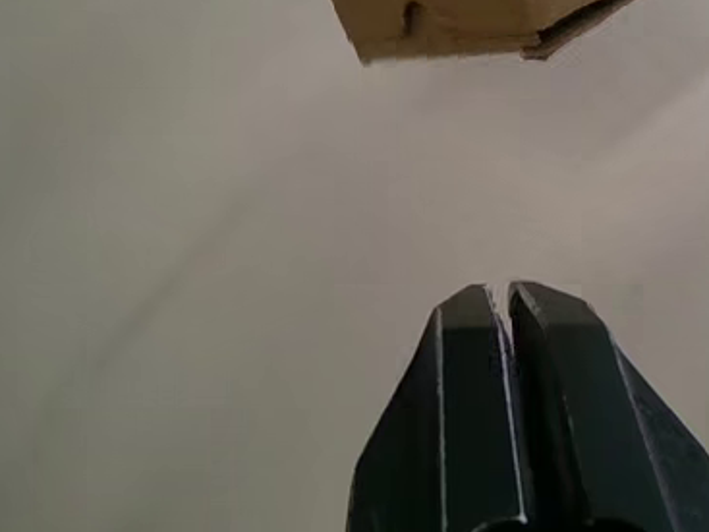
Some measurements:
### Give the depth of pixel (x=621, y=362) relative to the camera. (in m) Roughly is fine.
0.07

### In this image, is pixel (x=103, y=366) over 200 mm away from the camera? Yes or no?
yes

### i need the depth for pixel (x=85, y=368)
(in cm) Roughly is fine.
27

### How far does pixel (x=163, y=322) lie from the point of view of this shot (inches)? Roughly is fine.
11

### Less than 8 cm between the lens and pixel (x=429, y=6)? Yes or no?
no

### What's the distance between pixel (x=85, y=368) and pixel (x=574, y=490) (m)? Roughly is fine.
0.24

